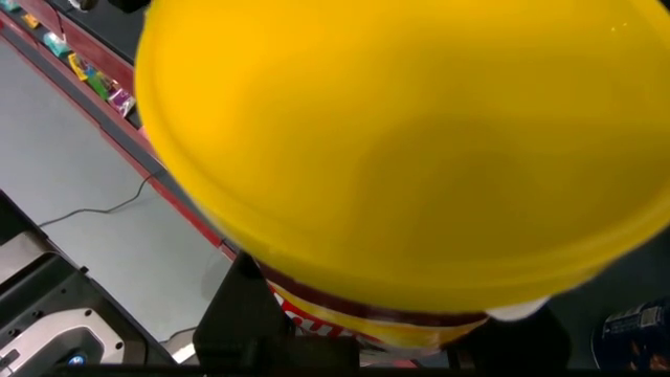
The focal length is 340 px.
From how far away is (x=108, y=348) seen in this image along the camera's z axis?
39.0 cm

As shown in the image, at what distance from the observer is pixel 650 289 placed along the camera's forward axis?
0.266m

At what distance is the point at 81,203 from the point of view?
1386mm

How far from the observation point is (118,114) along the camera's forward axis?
3.242 ft

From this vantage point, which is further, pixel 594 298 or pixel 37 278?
pixel 37 278

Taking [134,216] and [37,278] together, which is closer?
[37,278]

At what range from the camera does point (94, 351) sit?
39.9cm

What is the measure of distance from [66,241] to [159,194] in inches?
15.22

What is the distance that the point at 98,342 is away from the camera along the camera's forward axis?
0.394 meters

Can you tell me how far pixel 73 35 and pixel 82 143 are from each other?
122.0 cm

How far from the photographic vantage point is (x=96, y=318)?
16.10 inches

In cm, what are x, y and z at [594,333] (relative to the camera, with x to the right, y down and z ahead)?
(19.0, 10.5, 25.2)

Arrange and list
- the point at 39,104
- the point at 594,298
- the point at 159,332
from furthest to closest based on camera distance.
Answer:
the point at 39,104 > the point at 159,332 > the point at 594,298

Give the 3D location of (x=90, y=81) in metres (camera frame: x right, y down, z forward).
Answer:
(-0.755, -0.337, 1.050)

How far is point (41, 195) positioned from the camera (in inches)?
54.57

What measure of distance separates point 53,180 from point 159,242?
56.0cm

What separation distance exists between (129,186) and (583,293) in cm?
156.4

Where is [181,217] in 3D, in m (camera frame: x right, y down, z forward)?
(-0.603, 0.106, 1.346)

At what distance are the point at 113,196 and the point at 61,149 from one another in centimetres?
34.9

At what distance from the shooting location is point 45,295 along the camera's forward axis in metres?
0.425

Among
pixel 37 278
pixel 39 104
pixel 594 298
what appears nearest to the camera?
pixel 594 298

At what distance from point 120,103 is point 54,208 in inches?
27.83

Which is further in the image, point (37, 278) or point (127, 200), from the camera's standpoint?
point (127, 200)
